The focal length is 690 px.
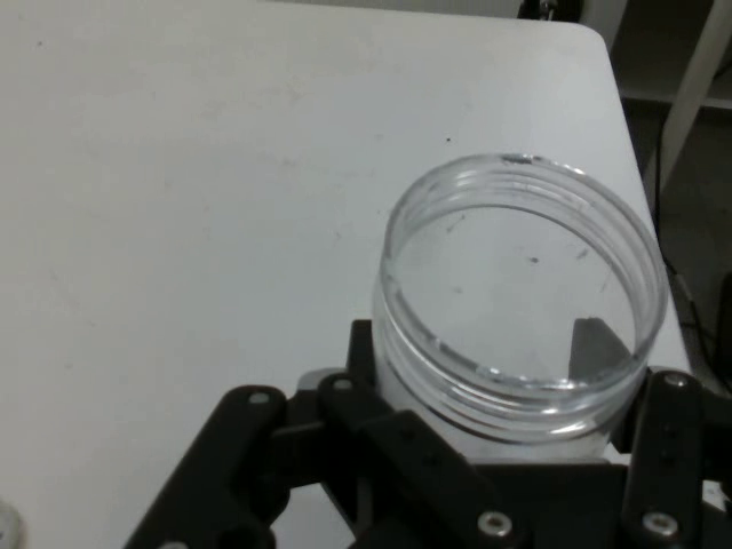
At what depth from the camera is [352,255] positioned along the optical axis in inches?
18.08

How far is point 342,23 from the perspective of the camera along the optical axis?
62.4 centimetres

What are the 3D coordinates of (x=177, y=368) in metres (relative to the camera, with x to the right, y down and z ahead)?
(-0.110, 0.055, 0.403)

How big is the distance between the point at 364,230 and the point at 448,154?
0.332 feet

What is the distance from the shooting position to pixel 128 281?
44.1 cm

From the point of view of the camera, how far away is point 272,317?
16.80 inches

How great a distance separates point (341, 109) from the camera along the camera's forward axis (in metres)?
0.552

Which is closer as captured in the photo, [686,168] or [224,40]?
[224,40]

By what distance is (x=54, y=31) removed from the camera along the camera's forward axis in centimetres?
60.6

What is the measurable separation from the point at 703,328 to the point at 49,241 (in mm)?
975

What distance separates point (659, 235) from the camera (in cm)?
119.9

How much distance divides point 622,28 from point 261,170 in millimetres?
974

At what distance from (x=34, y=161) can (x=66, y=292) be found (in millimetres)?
128

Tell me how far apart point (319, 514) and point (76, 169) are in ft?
1.010

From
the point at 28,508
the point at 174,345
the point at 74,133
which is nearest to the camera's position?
the point at 28,508

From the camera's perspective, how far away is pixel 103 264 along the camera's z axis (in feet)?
1.471

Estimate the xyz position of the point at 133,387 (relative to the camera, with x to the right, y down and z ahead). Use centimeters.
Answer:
(-13.3, 6.4, 39.5)

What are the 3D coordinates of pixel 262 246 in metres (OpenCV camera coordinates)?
(-0.070, -0.019, 0.462)

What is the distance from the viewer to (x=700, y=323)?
1.096m

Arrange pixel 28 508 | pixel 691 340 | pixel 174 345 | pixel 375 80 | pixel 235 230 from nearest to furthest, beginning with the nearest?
pixel 28 508 < pixel 174 345 < pixel 235 230 < pixel 375 80 < pixel 691 340

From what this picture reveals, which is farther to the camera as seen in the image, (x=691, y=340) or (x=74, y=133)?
(x=691, y=340)

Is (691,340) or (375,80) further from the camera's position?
(691,340)

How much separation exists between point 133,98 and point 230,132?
0.088 m
